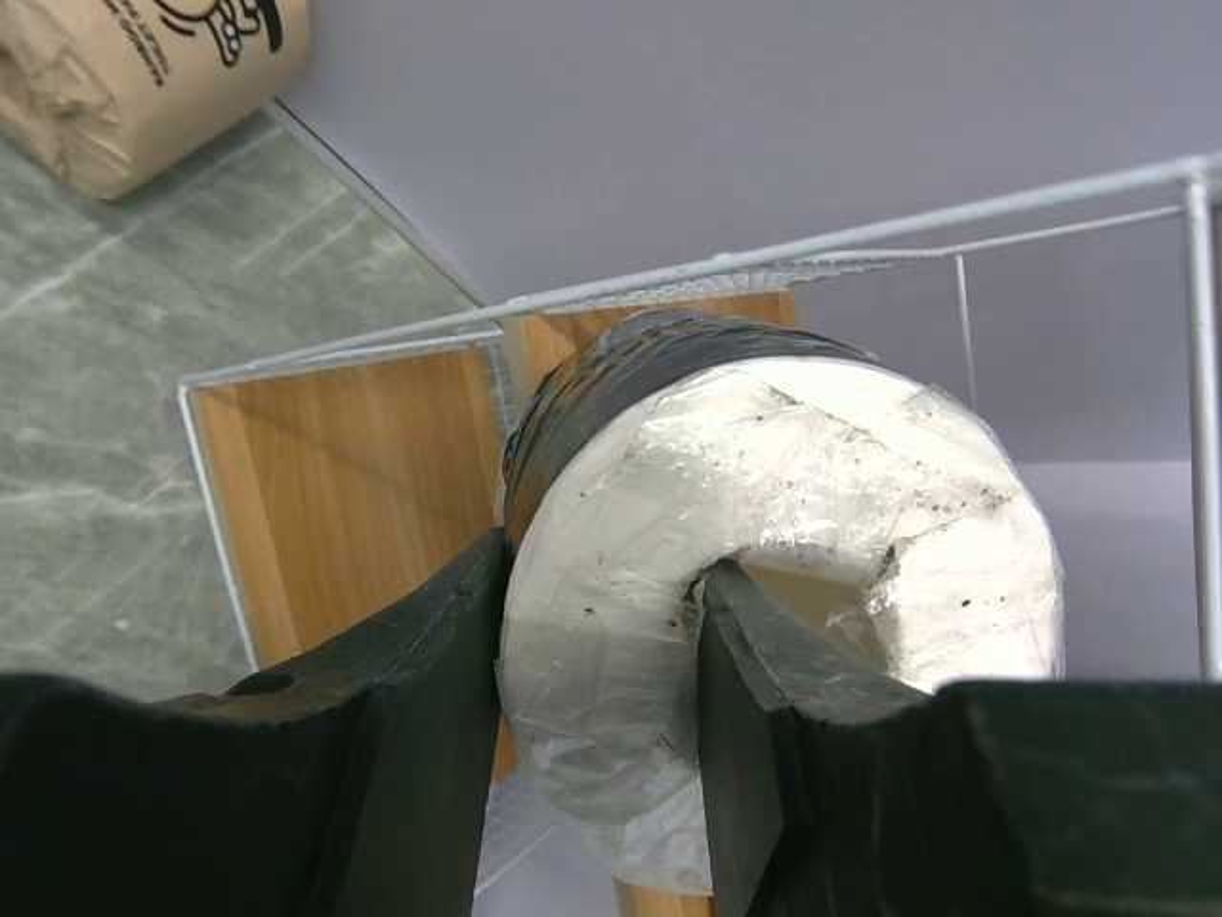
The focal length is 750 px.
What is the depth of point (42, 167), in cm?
33.2
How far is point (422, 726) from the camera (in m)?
0.081
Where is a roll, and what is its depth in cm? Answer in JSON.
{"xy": [697, 440], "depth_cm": 11.7}
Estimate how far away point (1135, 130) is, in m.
0.303
